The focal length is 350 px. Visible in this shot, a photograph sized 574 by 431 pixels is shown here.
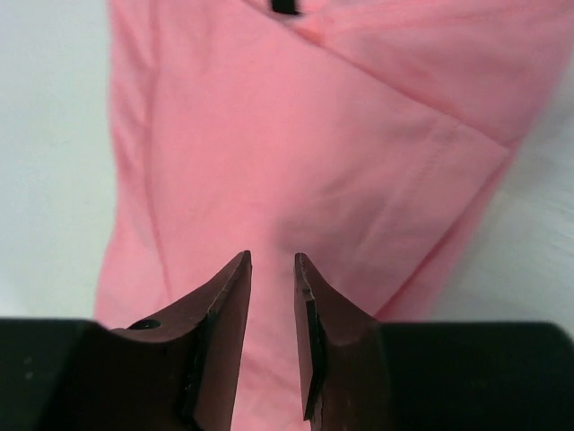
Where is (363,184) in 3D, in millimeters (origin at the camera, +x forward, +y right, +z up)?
(151, 33, 16)

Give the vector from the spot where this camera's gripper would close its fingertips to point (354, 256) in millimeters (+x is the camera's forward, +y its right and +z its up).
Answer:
(8, 36, 1)

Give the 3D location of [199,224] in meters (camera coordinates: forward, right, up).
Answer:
(0.210, -0.053, -0.002)

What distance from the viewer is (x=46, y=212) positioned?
1.068 ft

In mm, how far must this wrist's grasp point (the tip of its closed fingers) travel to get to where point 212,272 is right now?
73

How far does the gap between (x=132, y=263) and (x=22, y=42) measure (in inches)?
9.11

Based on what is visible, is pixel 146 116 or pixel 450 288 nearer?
pixel 450 288

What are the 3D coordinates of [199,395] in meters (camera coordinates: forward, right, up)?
(0.064, -0.016, -0.032)

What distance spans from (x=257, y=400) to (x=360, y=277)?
0.103 m

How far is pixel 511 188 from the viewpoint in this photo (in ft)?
0.397

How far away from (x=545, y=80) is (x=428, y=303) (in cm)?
8.8

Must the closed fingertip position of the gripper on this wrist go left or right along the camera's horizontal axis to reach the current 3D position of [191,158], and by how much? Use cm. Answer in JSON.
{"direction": "left", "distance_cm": 5.0}

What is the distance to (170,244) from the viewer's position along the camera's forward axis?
228mm

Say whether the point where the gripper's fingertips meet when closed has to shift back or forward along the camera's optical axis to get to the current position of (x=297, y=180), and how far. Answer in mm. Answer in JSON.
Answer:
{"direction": "forward", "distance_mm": 20}

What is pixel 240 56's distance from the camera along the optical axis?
7.03 inches

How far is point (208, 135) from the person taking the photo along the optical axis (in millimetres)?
198

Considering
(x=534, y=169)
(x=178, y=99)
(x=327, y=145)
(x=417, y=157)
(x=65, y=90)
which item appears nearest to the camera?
(x=534, y=169)

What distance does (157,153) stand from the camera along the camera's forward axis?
8.83 inches

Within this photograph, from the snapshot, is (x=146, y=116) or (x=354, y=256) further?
(x=146, y=116)

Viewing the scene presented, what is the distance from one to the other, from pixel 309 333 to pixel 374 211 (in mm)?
80

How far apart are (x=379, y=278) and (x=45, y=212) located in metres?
0.322

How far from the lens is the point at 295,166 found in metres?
0.169

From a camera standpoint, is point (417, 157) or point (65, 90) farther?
point (65, 90)

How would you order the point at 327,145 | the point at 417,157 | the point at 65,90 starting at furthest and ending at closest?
the point at 65,90
the point at 327,145
the point at 417,157

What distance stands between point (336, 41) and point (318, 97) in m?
0.024

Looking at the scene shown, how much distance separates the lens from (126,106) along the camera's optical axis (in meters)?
0.237

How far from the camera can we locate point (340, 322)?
7.7 centimetres
